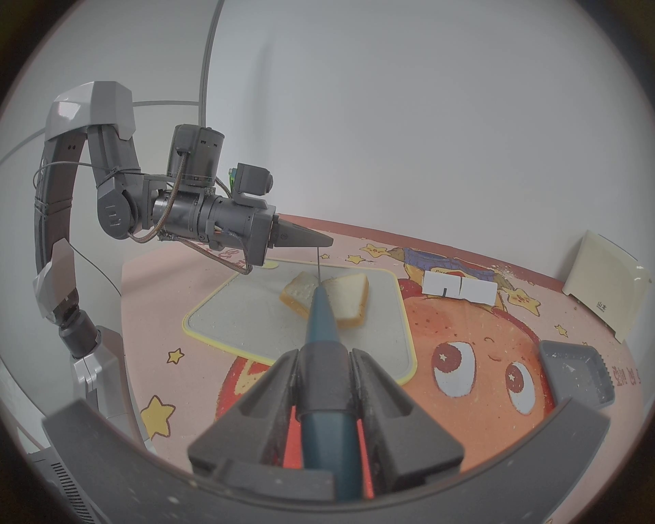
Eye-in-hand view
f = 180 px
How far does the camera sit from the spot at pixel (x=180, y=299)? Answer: 21.2 cm
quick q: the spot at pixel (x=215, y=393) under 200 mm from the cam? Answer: Yep
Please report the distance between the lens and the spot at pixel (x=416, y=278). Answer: 27.7 cm
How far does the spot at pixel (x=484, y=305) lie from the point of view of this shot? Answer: 20.5 cm
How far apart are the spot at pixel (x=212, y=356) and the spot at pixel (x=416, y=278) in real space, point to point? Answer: 30.1 cm
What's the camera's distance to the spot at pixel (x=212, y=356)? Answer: 14.1 cm
